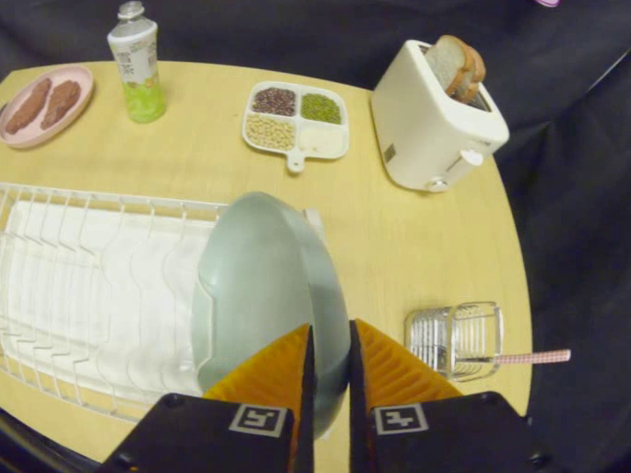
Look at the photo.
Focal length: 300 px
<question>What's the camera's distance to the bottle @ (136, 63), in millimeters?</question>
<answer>Close to 247 millimeters.</answer>
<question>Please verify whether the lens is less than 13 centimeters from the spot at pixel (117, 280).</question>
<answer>No.</answer>
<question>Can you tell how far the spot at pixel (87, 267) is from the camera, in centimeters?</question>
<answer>Roughly 27.3 centimeters.</answer>
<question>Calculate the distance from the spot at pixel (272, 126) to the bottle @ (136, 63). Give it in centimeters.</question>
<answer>~23.4 centimeters</answer>
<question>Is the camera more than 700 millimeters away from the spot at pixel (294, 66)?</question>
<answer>No.</answer>
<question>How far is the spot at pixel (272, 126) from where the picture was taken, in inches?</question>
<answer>Depth: 16.2 inches.</answer>
